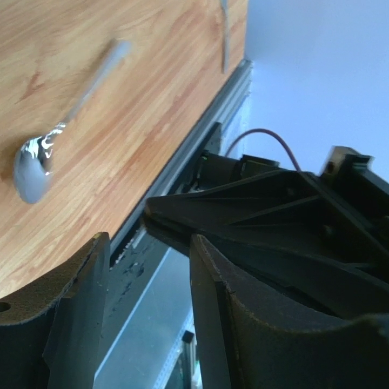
Left or right: where is the spoon at (39, 157) relative to the jaws?
[a] left
[b] right
a
How much further along its pointing direction must the tool tip go to reach the level of the spoon at (39, 157)?
[a] 10.4 cm
[b] 18.1 cm
a
